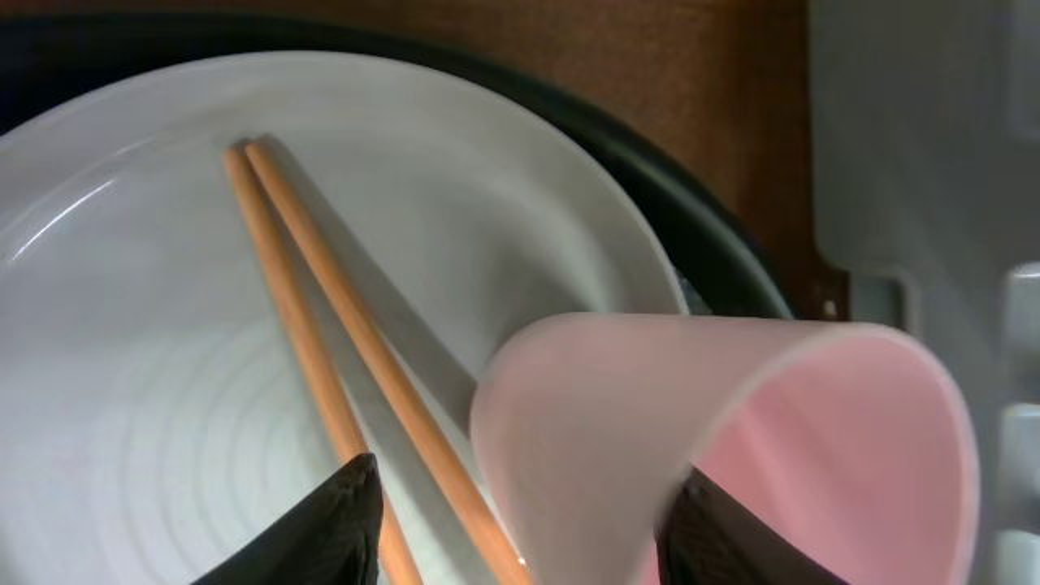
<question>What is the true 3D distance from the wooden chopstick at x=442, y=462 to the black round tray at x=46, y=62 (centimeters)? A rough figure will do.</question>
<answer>11</answer>
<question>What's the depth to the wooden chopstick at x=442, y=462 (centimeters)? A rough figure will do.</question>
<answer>13</answer>
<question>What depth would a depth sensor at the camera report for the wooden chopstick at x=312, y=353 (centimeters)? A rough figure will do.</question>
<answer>13</answer>
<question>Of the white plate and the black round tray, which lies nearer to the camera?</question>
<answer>black round tray</answer>
